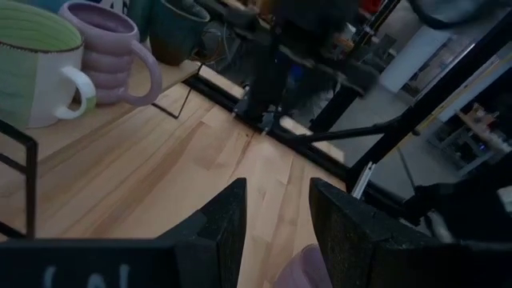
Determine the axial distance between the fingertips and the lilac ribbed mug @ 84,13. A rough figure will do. 25 cm
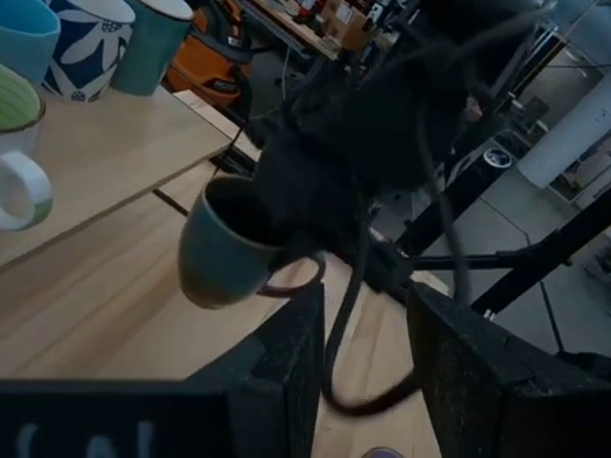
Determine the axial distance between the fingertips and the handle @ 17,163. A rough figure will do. 15 cm
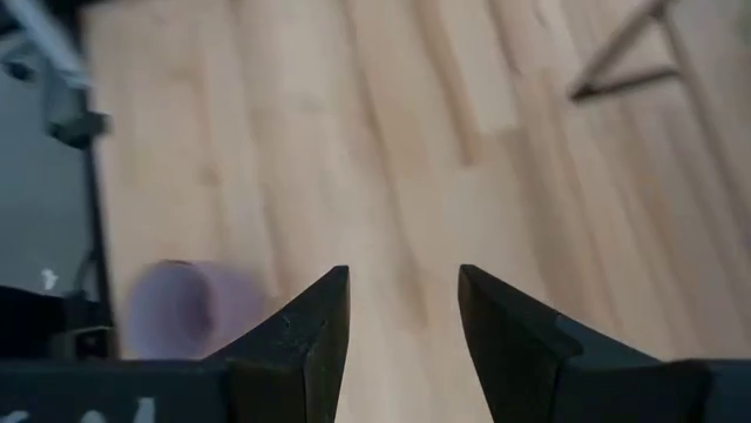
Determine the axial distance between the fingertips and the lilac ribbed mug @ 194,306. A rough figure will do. 22 cm
